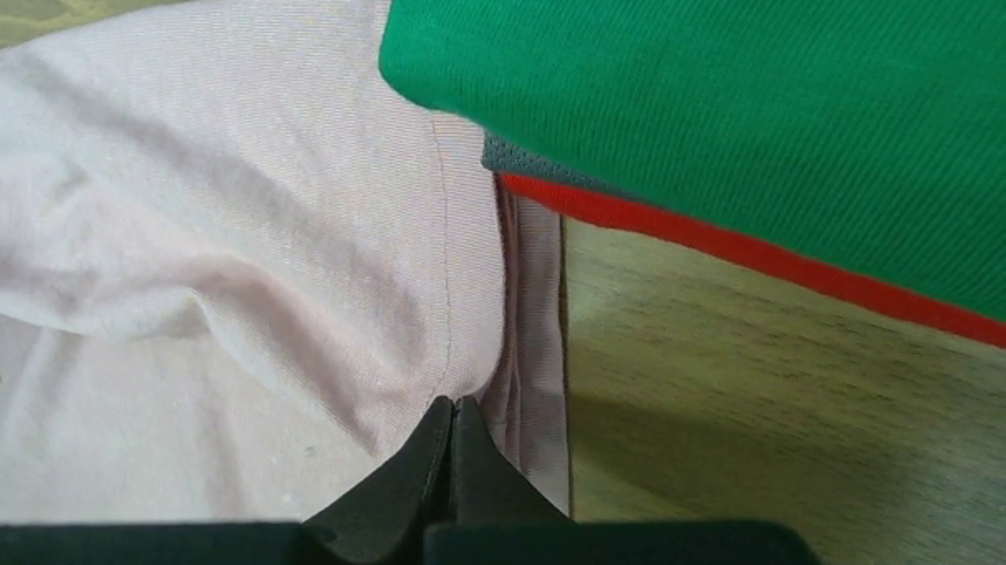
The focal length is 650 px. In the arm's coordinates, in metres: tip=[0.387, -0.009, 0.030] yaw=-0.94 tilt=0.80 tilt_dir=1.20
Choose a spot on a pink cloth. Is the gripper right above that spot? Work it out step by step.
Pink cloth: pixel (231, 259)
Spot straight below the gripper: (473, 399)
Error right in the image ≈ -0.078 m
Error up in the image ≈ 0.030 m
Image right, in the arm's axes = (cos(yaw), sin(yaw)) = (cos(-0.94), sin(-0.94)) = (0.590, -0.808)
Image up, in the arm's axes = (-sin(yaw), cos(yaw)) = (0.808, 0.590)
Move = error right * image right + error up * image up = -0.078 * (0.590, -0.808) + 0.030 * (0.808, 0.590) = (-0.022, 0.081) m
Target = tip + move = (0.387, -0.009) + (-0.022, 0.081) = (0.365, 0.072) m
Distance to move = sqrt((-0.022)^2 + 0.081^2) = 0.084 m
Lined up (within 0.02 m)? 0.084 >= 0.02, so no
